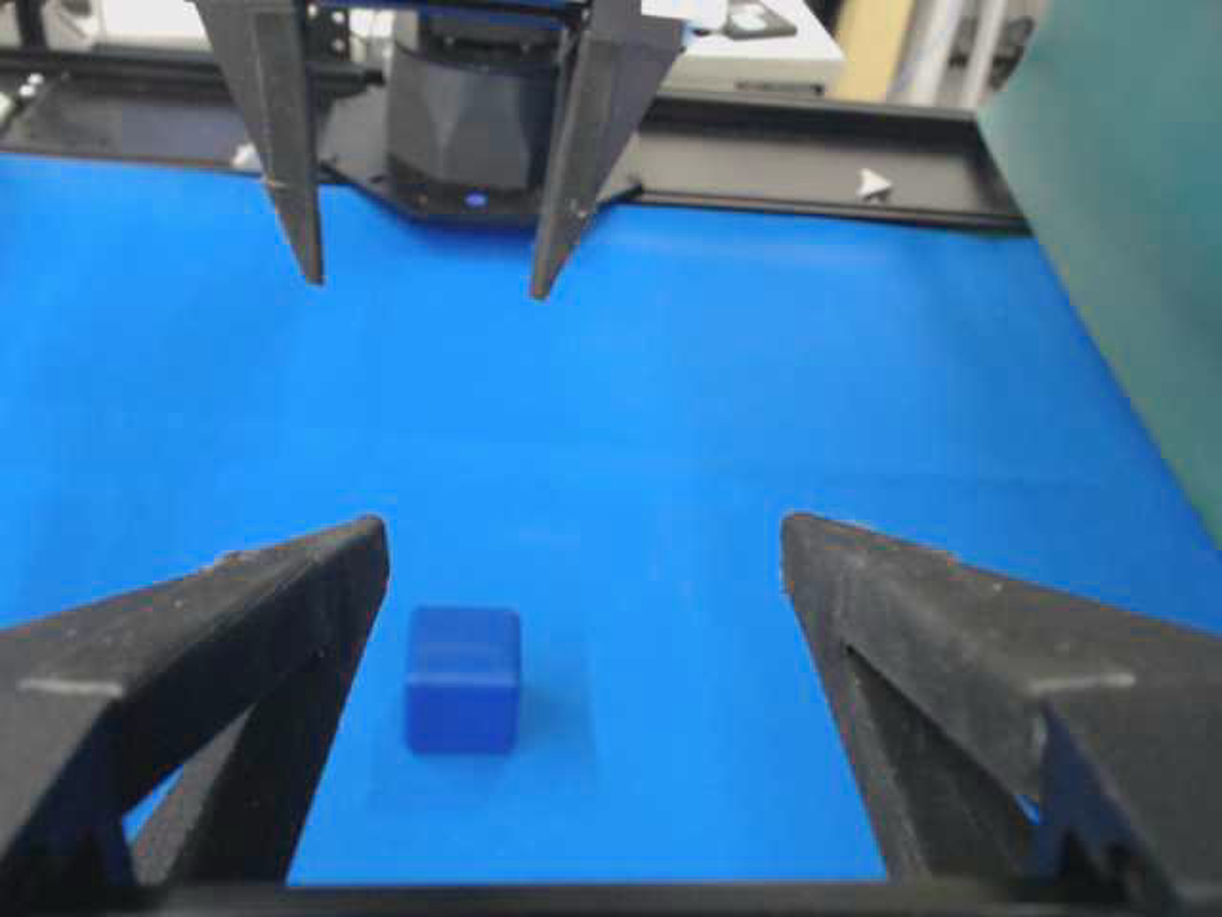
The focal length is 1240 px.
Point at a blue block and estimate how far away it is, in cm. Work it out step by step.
Position in the image: (464, 654)
Edges: (463, 608), (463, 753)
Size in the image = 753 - 608 = 145 px
Actual size ≈ 5.0 cm
Distance from the camera = focal length × actual size / size in the image = 1240 × 5.0 / 145 = 42.8 cm
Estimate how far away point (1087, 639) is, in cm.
10.0
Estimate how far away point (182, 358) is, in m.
0.589
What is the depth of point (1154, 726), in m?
0.084
